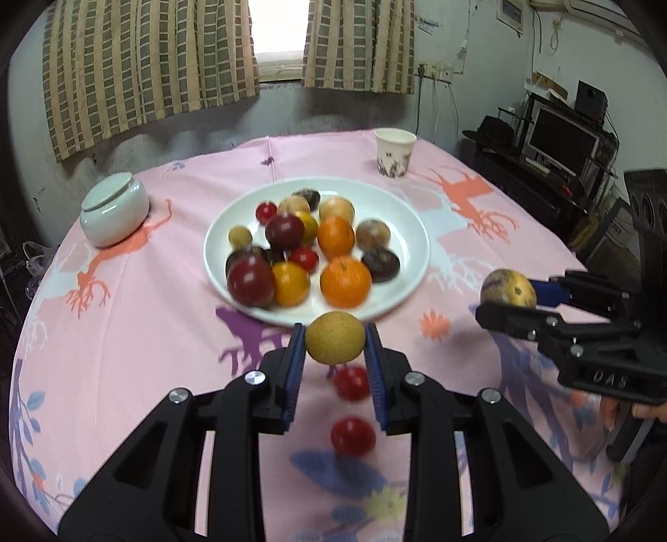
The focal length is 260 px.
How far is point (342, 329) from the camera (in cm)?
10.7
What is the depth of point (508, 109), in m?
1.027
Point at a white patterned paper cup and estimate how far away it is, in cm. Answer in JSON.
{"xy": [394, 151], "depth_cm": 38.3}
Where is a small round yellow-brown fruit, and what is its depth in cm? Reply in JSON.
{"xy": [335, 343], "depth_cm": 10.5}
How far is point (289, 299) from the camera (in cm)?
22.0
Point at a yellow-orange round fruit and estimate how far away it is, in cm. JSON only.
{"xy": [291, 283], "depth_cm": 21.8}
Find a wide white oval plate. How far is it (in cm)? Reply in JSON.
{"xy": [409, 233], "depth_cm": 30.1}
